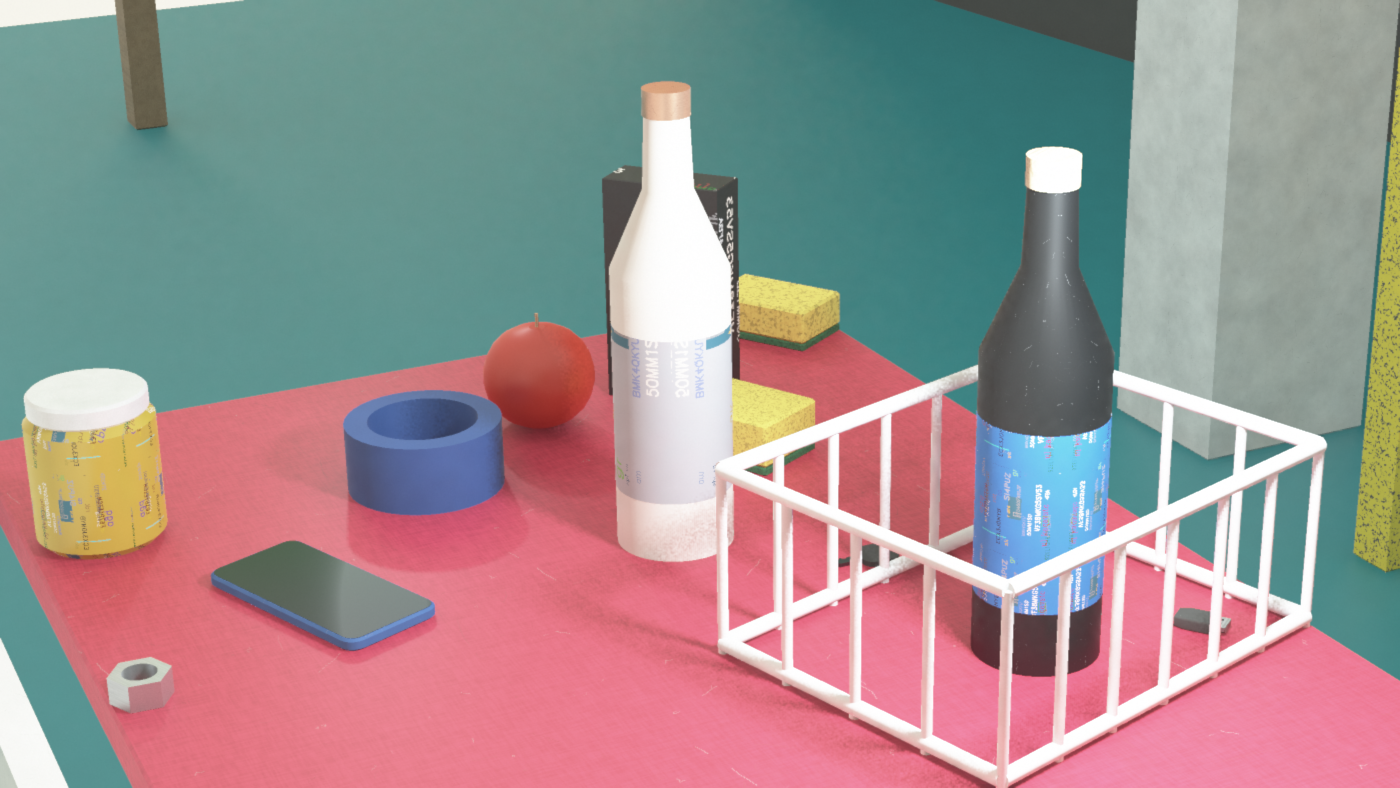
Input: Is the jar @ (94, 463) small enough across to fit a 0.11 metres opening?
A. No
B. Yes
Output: B. Yes
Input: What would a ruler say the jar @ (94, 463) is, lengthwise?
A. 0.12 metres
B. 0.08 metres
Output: A. 0.12 metres
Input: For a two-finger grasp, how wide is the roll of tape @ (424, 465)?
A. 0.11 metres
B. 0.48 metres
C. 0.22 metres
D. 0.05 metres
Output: A. 0.11 metres
